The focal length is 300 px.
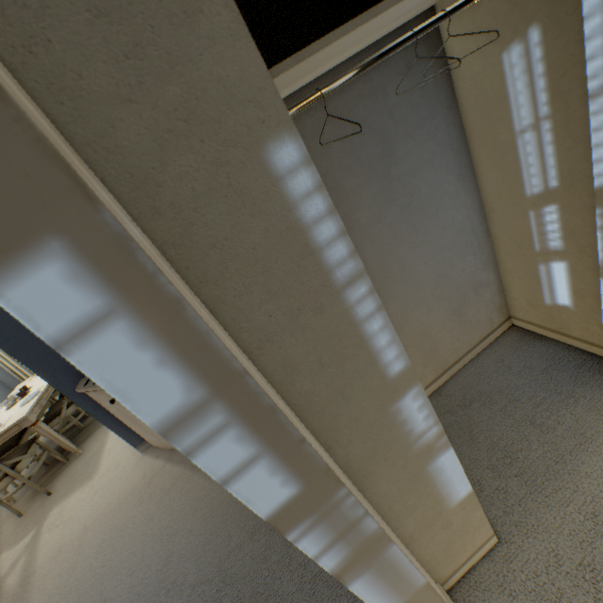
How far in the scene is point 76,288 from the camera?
0.36m

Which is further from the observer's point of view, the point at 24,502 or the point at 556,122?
the point at 24,502

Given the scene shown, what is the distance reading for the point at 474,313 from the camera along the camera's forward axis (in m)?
1.83

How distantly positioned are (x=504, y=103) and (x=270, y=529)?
2.39 meters

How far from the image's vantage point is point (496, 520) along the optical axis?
1281mm

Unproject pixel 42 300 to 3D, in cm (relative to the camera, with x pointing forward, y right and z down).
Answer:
(35, -30, 0)

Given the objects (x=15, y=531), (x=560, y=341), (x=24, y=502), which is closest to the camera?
(x=560, y=341)

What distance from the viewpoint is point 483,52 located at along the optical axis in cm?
117

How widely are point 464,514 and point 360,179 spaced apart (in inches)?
53.3

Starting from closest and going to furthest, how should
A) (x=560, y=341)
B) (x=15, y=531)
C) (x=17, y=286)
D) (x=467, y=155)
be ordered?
1. (x=17, y=286)
2. (x=467, y=155)
3. (x=560, y=341)
4. (x=15, y=531)

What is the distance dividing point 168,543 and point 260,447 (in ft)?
7.09

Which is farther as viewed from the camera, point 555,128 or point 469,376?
point 469,376

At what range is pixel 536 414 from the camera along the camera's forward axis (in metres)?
1.52

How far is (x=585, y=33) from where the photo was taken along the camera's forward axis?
0.80 meters

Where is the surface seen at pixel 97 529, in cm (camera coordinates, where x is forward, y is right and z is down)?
(244, -165, 184)

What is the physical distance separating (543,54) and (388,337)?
116cm

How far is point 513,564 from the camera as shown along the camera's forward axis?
1158 mm

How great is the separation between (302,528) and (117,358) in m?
0.52

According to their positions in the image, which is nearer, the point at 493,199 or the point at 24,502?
the point at 493,199

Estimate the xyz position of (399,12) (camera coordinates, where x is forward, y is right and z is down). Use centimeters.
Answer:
(87, 28, -83)

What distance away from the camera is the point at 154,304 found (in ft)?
1.31

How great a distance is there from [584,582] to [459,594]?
0.42m

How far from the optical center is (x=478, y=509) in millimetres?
1098
